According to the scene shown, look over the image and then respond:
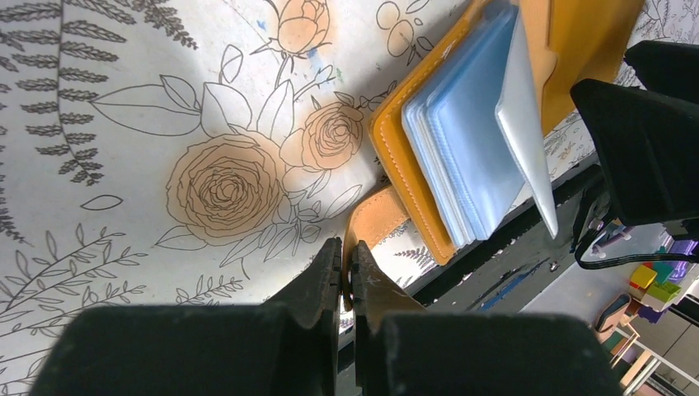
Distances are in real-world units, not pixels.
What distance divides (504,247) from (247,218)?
8.15 inches

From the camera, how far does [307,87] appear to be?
11.6cm

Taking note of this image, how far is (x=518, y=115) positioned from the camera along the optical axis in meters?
0.12

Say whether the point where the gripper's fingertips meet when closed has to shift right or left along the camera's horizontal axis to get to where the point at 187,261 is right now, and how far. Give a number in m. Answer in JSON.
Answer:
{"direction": "left", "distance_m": 0.054}

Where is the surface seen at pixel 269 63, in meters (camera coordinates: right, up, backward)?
(-0.024, 0.041, -0.106)

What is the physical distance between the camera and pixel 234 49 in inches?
3.86

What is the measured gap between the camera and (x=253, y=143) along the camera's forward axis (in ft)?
0.38

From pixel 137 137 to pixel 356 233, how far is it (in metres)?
0.09

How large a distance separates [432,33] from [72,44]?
0.11 m

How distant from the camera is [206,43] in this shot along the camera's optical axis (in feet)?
0.31

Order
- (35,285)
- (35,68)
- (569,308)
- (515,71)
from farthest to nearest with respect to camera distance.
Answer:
(569,308)
(515,71)
(35,285)
(35,68)

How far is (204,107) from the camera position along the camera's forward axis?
101mm

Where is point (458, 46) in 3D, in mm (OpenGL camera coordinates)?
(39, 57, -130)

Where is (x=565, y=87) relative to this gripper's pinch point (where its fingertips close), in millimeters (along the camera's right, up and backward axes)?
(117, 80, -39)

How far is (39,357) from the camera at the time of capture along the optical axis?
10.8 centimetres

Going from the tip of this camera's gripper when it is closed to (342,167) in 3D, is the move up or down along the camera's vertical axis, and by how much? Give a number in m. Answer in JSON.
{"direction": "up", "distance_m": 0.032}

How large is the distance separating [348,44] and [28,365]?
0.463 feet

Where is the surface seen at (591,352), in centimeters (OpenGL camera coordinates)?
(2.1, -1.3, -3.1)

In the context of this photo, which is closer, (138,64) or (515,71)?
(138,64)

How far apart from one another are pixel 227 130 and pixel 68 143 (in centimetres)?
3.9

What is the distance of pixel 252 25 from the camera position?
0.10 metres

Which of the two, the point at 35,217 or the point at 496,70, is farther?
the point at 496,70

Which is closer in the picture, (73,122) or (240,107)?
(73,122)

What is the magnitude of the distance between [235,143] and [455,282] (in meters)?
0.19

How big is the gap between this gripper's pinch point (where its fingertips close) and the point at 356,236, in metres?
0.007

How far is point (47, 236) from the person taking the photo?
0.308ft

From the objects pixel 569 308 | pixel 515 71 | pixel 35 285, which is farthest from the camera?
pixel 569 308
